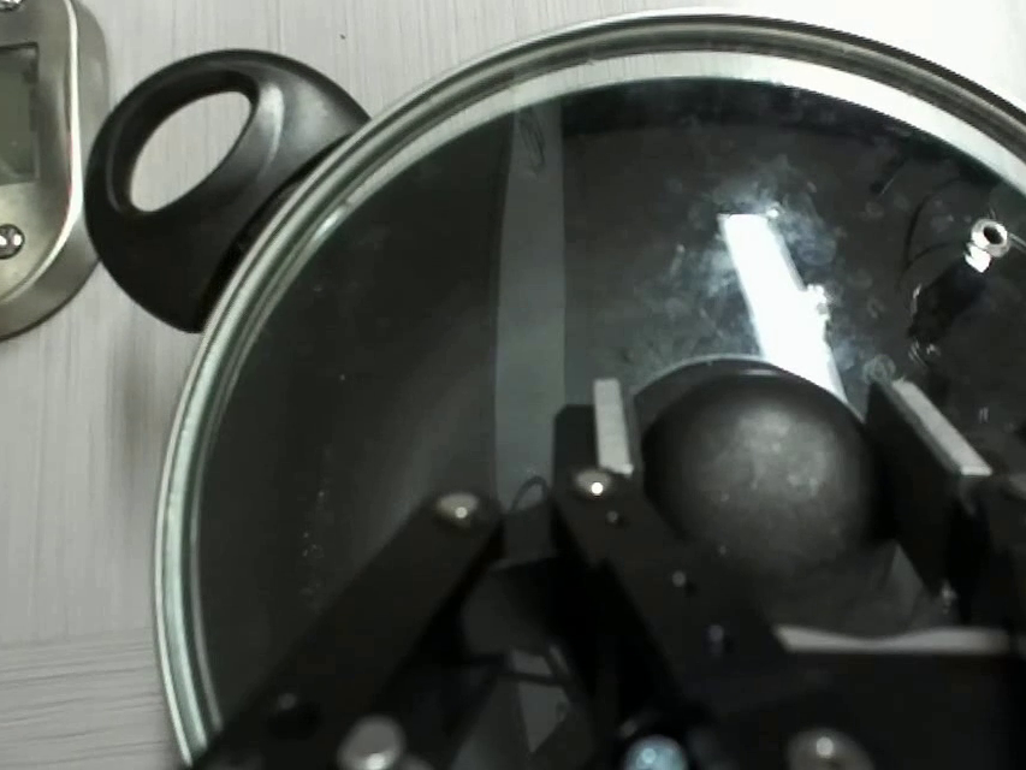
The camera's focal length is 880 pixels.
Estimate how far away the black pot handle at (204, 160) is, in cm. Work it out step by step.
Actual span ≈ 7.9 cm
Edge pixels: (111, 277), (287, 57)
Span in the image = √((287 - 111)² + (277 - 57)²) = 282 px
Depth = focal length · actual span / span in the image = 880 · 7.9 / 282 = 24.7 cm
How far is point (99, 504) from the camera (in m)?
0.337
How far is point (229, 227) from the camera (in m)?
0.246
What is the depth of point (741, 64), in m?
0.235
